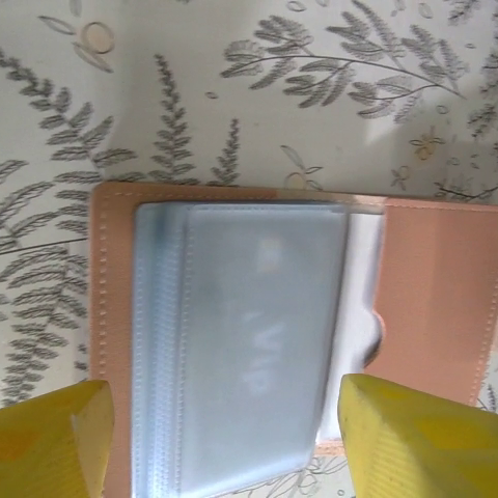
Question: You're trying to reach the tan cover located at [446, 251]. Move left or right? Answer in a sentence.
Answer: With the gripper as reference, the tan cover located at [446, 251] sits to the right.

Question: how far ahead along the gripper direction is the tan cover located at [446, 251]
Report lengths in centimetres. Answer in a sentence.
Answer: Along the tool axis, the tan cover located at [446, 251] sits beyond the tool tip by 8.2 cm.

